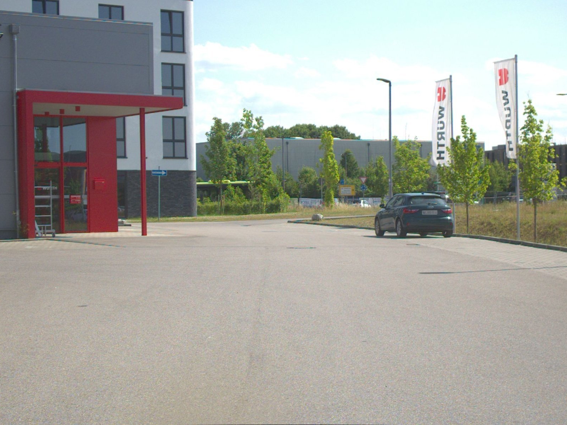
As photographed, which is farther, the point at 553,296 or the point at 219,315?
the point at 553,296

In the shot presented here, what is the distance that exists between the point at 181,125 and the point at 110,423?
66.2 meters

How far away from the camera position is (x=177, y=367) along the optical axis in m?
10.3

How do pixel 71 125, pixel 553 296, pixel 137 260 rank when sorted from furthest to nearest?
1. pixel 71 125
2. pixel 137 260
3. pixel 553 296

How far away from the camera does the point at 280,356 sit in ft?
35.9

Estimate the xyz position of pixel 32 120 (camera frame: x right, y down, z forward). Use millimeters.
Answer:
(-7447, -2713, 36045)

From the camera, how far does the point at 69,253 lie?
2814 cm

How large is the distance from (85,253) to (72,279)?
795 cm

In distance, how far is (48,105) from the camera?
3786cm

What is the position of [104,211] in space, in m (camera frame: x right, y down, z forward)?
(-6.18, -0.01, 41.96)

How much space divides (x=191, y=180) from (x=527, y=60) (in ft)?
99.8

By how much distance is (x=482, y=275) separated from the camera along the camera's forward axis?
2053cm

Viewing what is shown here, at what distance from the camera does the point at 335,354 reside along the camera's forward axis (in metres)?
11.1

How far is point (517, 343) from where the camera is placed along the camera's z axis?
38.6 ft

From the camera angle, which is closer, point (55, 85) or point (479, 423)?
point (479, 423)

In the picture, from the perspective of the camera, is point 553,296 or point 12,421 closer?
point 12,421

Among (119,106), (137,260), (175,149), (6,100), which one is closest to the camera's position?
(137,260)

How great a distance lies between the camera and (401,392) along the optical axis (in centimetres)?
906

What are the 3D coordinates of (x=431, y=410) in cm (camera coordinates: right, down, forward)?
(101, 135, 834)

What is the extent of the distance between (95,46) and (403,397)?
98.8 ft

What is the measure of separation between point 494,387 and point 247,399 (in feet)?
6.26

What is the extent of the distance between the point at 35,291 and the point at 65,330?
527cm

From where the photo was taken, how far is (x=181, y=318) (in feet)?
46.3
